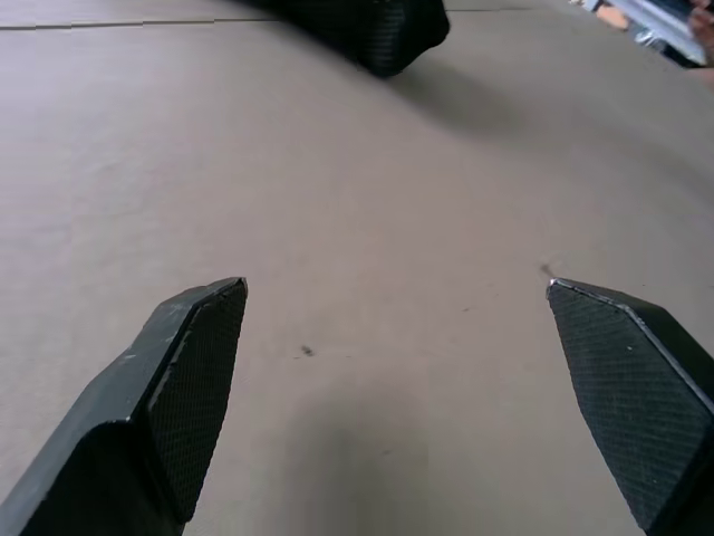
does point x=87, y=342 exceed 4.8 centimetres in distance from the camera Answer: Yes.
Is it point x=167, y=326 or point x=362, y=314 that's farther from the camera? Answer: Farther: point x=362, y=314
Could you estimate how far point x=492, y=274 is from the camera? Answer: Approximately 16.6 centimetres.
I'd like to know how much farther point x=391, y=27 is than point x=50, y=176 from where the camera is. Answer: Point x=391, y=27 is farther by 9.8 centimetres.
